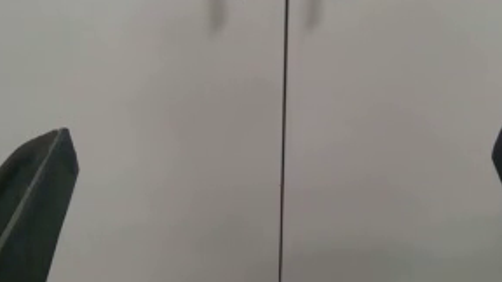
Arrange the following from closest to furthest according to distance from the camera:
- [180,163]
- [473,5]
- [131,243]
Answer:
[473,5] < [180,163] < [131,243]

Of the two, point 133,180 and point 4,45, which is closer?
point 4,45

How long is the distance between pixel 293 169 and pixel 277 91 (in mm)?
102

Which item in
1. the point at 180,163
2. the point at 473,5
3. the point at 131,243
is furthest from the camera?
the point at 131,243

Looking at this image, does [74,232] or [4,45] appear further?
[74,232]

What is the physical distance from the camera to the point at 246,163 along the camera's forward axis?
59.7cm

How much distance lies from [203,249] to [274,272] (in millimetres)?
100

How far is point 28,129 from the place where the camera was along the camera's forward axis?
567 mm

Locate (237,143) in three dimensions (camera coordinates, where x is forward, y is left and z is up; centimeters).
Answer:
(58.1, 1.3, -0.3)

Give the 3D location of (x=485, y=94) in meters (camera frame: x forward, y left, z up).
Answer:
(0.541, -0.221, 0.043)

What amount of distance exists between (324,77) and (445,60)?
108 mm

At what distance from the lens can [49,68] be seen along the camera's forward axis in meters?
0.52

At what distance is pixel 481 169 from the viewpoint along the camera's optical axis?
60.4cm

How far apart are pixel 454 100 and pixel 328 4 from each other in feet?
0.53

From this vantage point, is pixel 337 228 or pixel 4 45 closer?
pixel 4 45

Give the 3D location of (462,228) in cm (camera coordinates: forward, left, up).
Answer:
(66.2, -24.8, -10.3)

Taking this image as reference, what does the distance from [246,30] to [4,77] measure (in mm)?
230

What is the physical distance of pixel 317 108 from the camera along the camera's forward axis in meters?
0.55

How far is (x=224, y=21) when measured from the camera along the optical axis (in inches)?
19.41

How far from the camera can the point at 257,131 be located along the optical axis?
1.873 feet

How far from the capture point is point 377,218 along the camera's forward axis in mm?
652

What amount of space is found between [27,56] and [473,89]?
41.1cm

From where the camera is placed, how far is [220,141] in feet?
1.90
